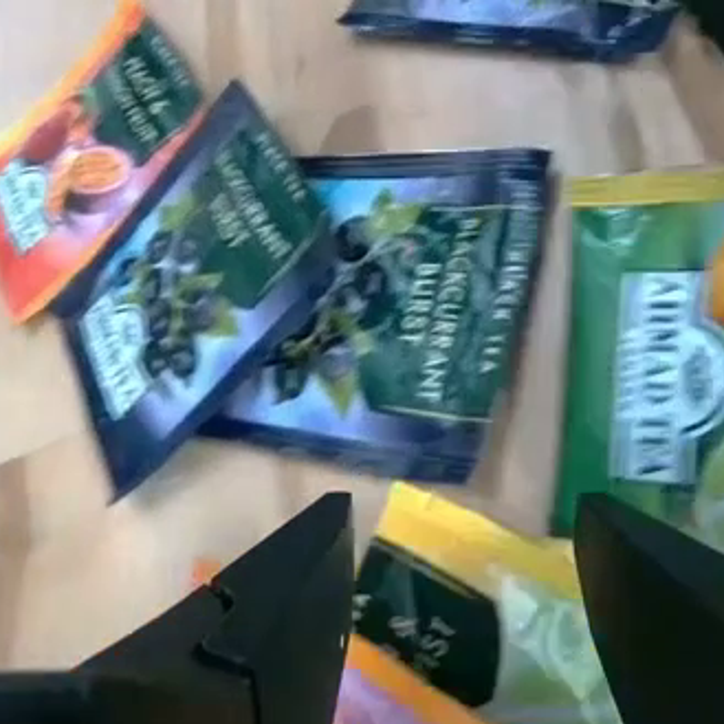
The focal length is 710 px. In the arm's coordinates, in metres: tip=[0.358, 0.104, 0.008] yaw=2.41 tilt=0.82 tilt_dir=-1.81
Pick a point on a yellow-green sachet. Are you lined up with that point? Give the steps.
Yellow-green sachet: pixel (496, 641)
Spot straight below the gripper: (499, 526)
Offset right in the picture ≈ -0.001 m
Offset up in the picture ≈ -0.017 m
Picture right, in the arm's axes = (cos(yaw), sin(yaw)) = (cos(2.41), sin(2.41)) = (-0.744, 0.668)
Picture up, in the arm's axes = (-sin(yaw), cos(yaw)) = (-0.668, -0.744)
Move = offset right × picture right + offset up × picture up = -0.001 × (-0.744, 0.668) + (-0.017) × (-0.668, -0.744) = (0.012, 0.012) m
New position = tip + move = (0.358, 0.104) + (0.012, 0.012) = (0.370, 0.116) m
Distance to move = √(0.012² + 0.012²) = 0.017 m
Lined up (within 0.02 m)? 0.017 < 0.02, so yes
